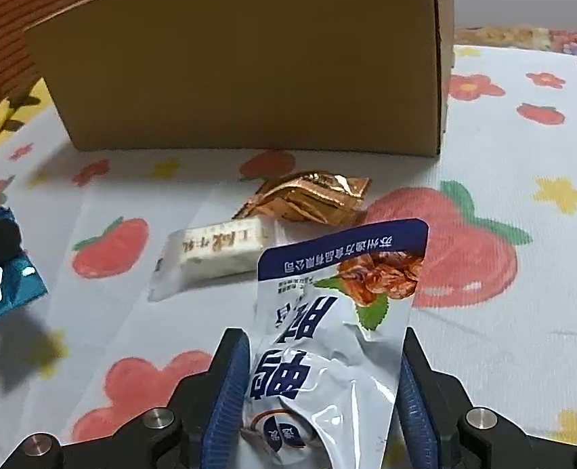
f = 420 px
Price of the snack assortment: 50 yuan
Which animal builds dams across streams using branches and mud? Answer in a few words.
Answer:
The beaver.
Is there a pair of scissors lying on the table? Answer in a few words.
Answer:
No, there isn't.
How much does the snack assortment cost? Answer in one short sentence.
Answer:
The snack assortment costs 50 yuan.
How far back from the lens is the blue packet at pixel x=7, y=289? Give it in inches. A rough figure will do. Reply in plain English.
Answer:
6 in or so.
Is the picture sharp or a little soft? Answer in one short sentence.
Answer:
The picture is a little soft, with fine details slightly smeared.
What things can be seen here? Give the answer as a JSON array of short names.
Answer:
["brown box", "gold-brown wrapper", "white wrapped sweet", "white and blue snack packet", "shiny blue wrapper", "patterned tablecloth", "black gripper fingers"]
